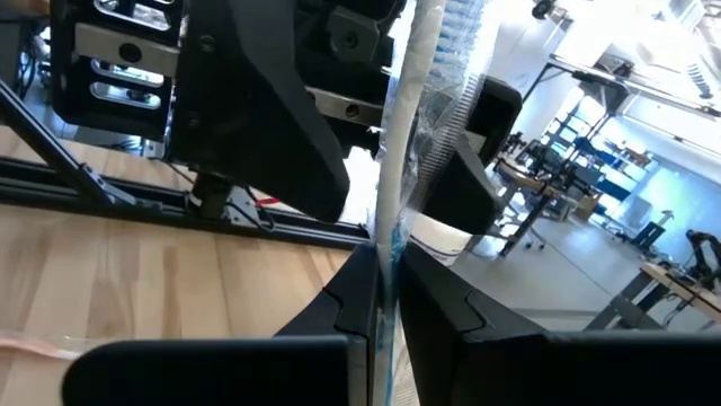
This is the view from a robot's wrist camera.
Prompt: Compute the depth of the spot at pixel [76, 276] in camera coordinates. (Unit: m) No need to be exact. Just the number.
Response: 0.38

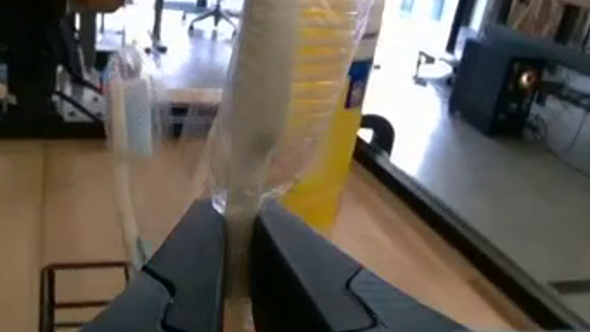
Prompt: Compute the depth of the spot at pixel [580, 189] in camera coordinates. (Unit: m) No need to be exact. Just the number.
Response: 2.93

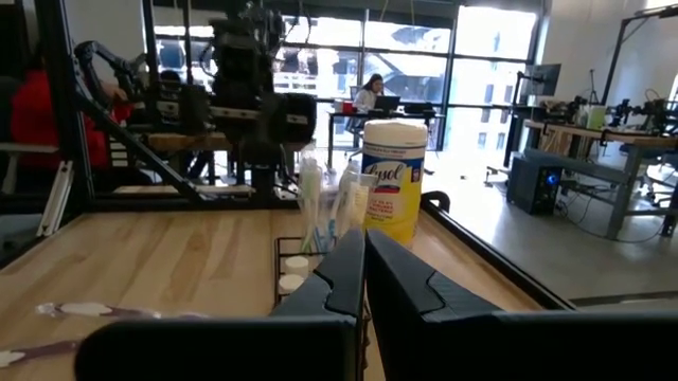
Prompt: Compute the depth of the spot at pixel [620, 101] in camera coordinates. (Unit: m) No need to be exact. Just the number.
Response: 3.48

